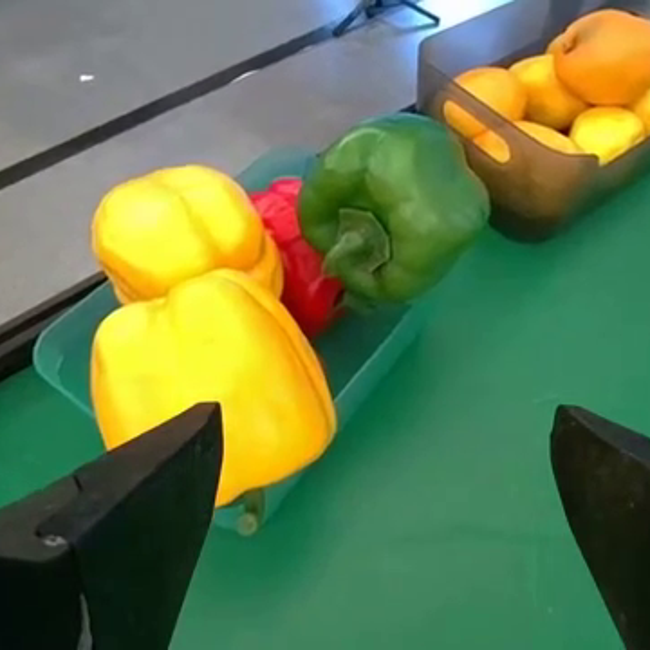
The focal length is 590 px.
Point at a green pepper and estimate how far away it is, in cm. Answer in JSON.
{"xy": [392, 201], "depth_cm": 23.1}
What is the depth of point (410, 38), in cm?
201.4
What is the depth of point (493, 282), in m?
0.37
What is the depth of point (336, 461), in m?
0.30
